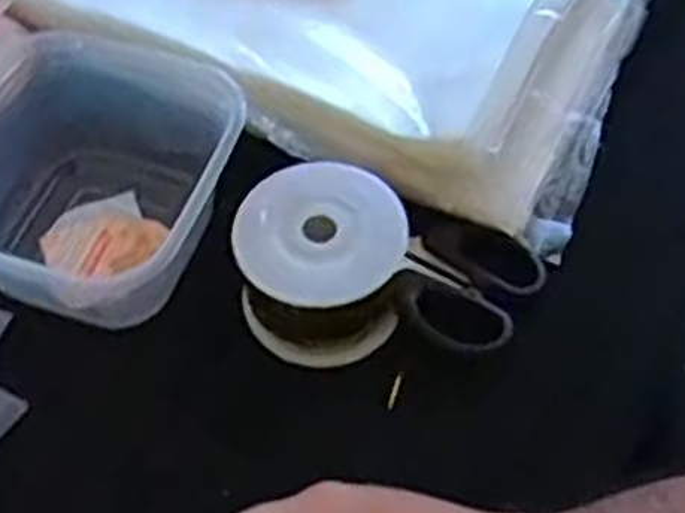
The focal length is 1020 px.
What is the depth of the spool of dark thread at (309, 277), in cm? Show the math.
Edge pixels: (319, 161), (319, 367)
Real size ≈ 8.3 cm
Size in the image = 367 - 161 = 206 px
Depth = focal length × real size / size in the image = 1020 × 8.3 / 206 = 41.1 cm
